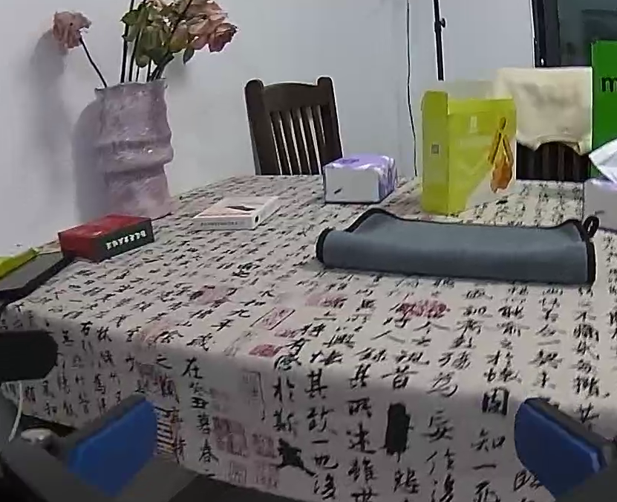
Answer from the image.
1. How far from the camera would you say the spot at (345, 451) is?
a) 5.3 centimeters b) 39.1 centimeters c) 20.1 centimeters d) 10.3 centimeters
b) 39.1 centimeters
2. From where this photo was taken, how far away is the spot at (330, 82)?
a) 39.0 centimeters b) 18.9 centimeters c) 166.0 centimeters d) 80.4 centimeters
c) 166.0 centimeters
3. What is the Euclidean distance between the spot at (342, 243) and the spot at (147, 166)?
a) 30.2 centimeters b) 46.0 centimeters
b) 46.0 centimeters
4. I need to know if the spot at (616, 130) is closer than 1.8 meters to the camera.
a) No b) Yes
b) Yes
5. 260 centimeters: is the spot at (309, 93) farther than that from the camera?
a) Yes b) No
b) No
